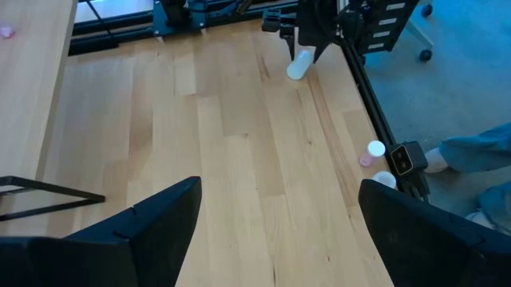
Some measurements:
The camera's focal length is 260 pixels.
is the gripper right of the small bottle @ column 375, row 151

nope

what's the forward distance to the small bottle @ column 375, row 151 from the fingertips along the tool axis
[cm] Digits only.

28

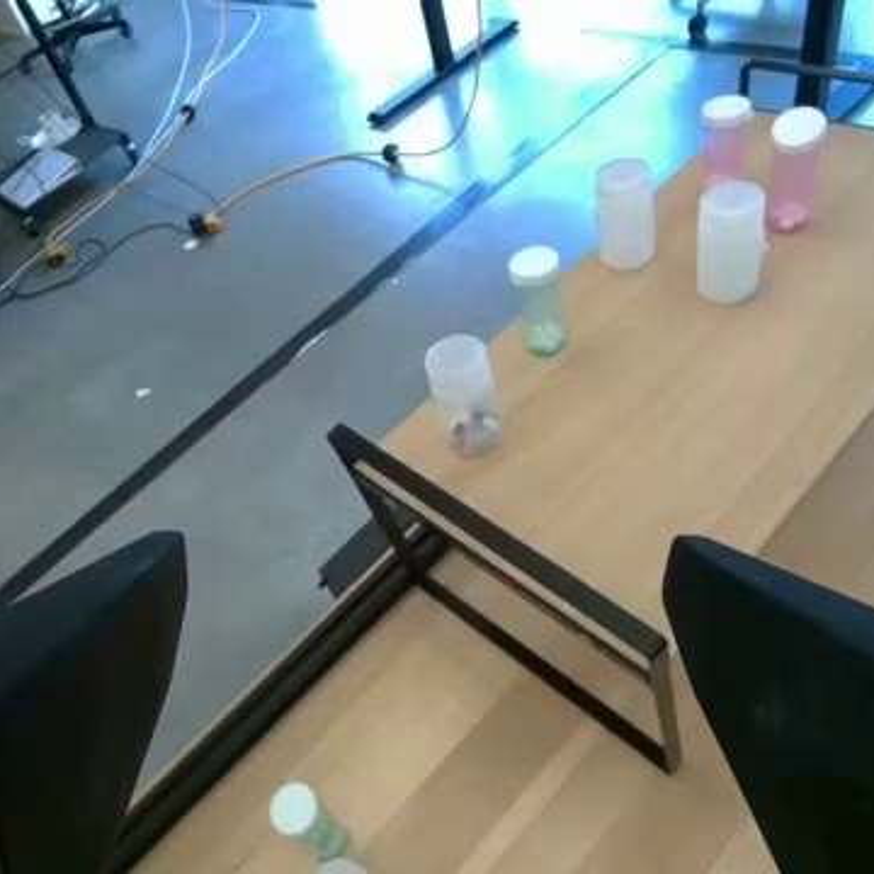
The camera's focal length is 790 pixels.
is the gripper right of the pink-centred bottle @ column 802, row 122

nope

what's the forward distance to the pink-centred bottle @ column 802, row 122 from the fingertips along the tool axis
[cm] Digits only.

37

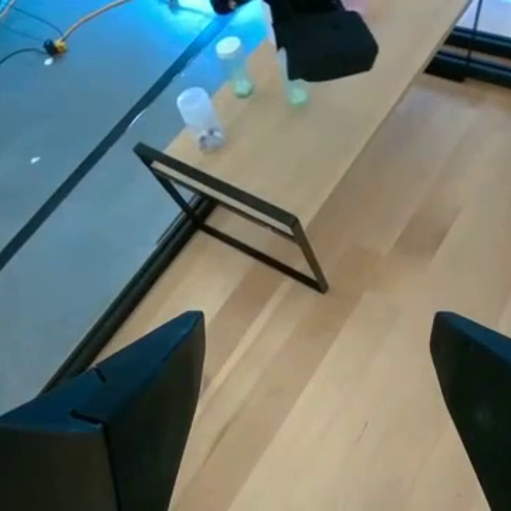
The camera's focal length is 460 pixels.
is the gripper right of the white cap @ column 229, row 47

yep

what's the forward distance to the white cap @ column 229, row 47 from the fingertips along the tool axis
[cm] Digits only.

42

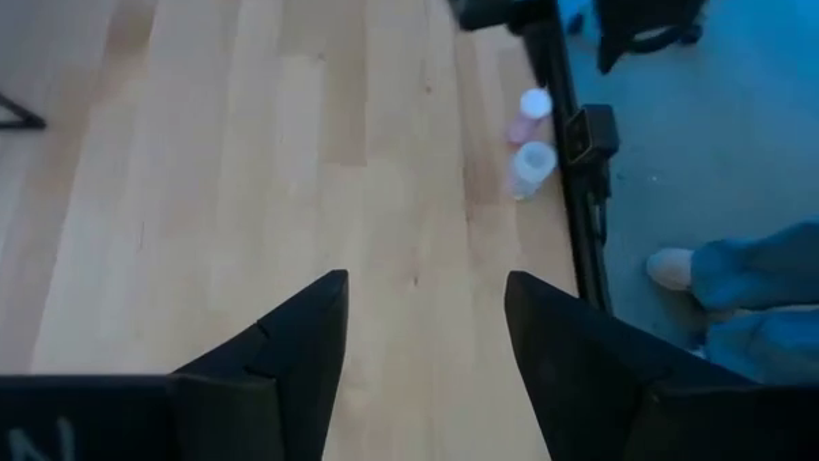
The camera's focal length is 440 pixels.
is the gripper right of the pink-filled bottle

nope

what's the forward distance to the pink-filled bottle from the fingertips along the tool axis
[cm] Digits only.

30

